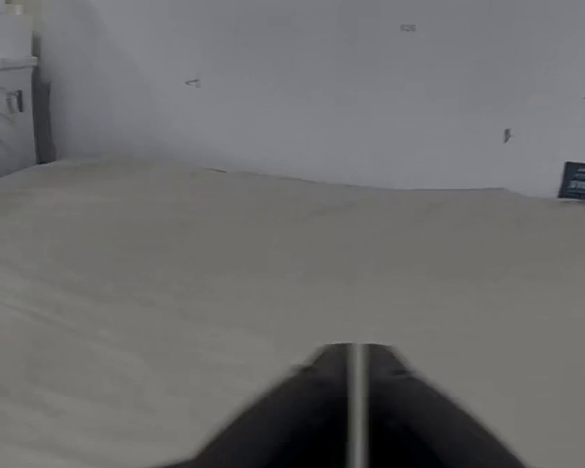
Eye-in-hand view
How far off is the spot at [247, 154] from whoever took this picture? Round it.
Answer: Around 48in
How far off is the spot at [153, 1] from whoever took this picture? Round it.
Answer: Around 43in
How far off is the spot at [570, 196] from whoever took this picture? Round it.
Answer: Around 42in
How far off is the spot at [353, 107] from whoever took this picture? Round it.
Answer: Around 43in
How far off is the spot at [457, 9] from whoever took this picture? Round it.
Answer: Around 37in
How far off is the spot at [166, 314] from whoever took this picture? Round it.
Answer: Around 21in
